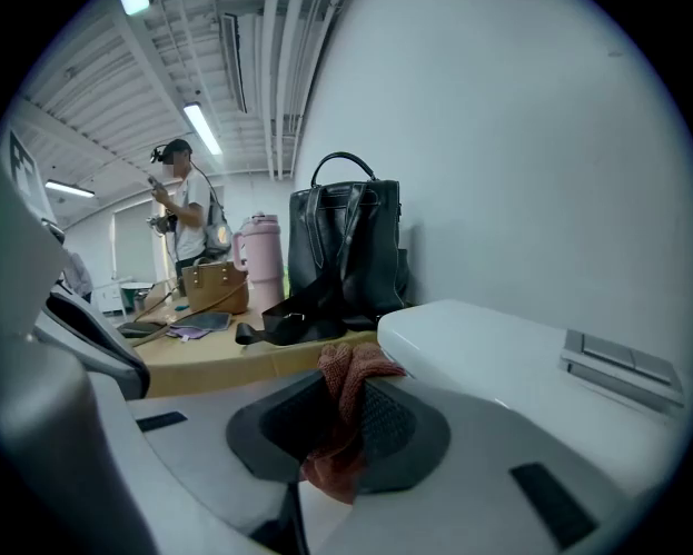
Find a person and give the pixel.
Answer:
(186,210)

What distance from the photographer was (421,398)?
0.202ft

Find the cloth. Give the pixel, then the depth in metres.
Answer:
(340, 408), 0.089 metres

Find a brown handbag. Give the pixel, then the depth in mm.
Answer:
(217, 286), 410 mm

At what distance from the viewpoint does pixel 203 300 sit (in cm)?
39.5

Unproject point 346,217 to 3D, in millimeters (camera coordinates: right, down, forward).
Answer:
(0, -109, 294)

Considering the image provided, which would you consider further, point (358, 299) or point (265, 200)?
point (265, 200)

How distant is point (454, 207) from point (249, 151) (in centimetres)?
384.7

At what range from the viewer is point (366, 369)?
8.9 cm

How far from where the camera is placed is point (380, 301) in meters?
0.303

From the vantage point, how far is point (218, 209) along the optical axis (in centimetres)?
105.7

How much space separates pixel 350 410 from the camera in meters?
0.088

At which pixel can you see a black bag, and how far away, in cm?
[348,246], 29.5 cm

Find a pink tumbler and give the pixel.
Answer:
(263,256)

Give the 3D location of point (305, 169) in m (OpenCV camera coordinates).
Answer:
(-0.508, -1.350, 1.855)

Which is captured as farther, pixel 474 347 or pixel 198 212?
pixel 198 212

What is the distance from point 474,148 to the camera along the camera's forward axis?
207 millimetres

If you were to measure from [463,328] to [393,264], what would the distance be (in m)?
0.204

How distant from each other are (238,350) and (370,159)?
2.201 feet

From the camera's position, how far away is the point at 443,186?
289 mm

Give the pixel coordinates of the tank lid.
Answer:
(511,349)

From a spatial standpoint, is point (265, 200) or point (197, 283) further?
point (265, 200)

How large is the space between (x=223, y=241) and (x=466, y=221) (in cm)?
140.1
